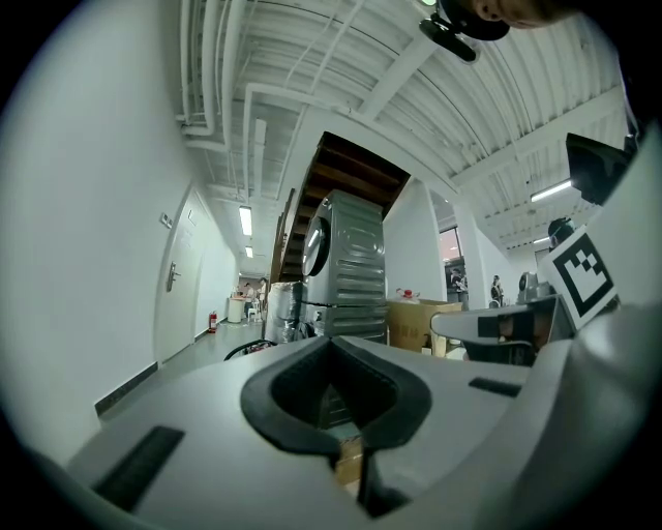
Input: How much distance lies between the spot at column 379, row 315 and the spot at column 366, row 251, point to point (cm)?
Output: 47
Input: In this picture, how far from the camera is the spot at column 352, row 306 (cm)?
Output: 96
Input: What's the range from the camera to the spot at column 366, row 251 (cm)?
Output: 110
Input: Any idea how far the spot at column 352, row 306 is from the spot at column 339, row 210 (cm)?
Output: 66
Input: What's the distance from my viewpoint to the spot at column 312, row 140 (cm)?
Output: 128
Input: Range to the spot at column 242, row 264 (cm)?
Output: 399
Input: i need the depth for the spot at column 379, row 315
[cm]
Output: 105
